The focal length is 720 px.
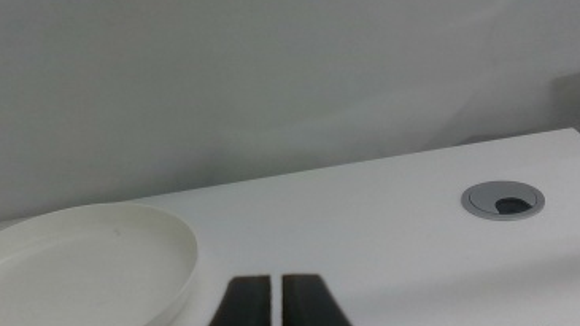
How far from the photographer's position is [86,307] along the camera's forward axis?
455 millimetres

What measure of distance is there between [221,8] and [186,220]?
0.17 metres

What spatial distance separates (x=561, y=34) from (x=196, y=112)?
12.89 inches

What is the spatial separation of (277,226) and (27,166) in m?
0.22

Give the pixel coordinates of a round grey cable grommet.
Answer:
(501, 199)

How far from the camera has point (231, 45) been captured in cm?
57.5

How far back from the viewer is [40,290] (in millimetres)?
481

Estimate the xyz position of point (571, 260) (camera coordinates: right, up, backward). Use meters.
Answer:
(0.171, -0.059, -0.454)

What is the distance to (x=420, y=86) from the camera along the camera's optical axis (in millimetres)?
632

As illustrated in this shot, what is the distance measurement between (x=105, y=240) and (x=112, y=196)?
0.272ft

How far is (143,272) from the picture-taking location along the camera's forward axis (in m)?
0.49

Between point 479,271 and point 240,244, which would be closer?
point 479,271

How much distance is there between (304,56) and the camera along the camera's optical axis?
593 mm

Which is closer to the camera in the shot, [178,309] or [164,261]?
[178,309]

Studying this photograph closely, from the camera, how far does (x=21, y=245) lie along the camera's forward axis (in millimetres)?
532

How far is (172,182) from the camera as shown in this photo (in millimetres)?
614

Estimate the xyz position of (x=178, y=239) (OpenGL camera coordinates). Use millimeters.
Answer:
(-80, -55, -513)

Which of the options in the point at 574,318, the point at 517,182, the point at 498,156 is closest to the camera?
the point at 574,318
